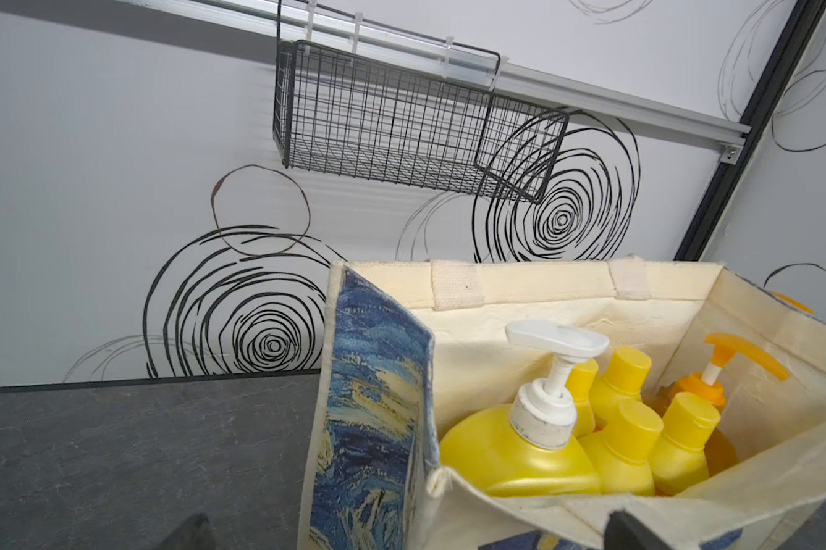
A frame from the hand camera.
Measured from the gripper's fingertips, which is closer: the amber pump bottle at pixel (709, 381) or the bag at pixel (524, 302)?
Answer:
The bag
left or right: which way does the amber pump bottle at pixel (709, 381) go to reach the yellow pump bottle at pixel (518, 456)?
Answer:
Left
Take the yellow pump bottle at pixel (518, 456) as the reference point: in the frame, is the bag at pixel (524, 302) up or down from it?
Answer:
Up
